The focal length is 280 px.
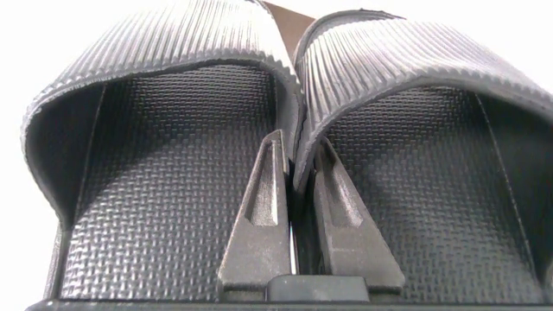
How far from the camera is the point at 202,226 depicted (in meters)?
0.14

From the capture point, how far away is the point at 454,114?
170 millimetres

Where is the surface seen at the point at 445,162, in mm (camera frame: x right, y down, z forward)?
(98, 5, 160)

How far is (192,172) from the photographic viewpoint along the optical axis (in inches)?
5.89

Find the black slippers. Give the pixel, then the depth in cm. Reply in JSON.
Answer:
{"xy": [173, 164], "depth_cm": 15.1}

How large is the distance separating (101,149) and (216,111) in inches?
2.54

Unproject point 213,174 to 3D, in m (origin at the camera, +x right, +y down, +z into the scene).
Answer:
(-0.032, 0.011, 0.149)

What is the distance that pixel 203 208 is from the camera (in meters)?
0.14

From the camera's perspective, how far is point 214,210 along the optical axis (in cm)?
14.1

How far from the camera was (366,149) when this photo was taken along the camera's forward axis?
6.21 inches

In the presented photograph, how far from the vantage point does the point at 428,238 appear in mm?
145

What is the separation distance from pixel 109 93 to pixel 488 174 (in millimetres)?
220

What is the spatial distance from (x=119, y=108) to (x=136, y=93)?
0.041 feet

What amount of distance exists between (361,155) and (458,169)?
0.186ft

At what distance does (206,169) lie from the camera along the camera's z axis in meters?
0.15
